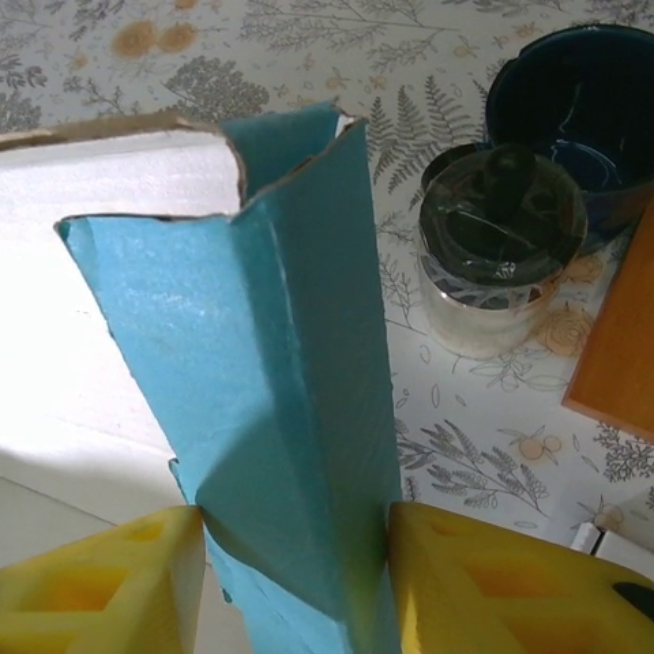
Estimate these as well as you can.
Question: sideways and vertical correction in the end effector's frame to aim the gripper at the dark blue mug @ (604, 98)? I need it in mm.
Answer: right by 159 millimetres / up by 64 millimetres

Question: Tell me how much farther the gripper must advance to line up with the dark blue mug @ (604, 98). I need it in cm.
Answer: 21.7 centimetres

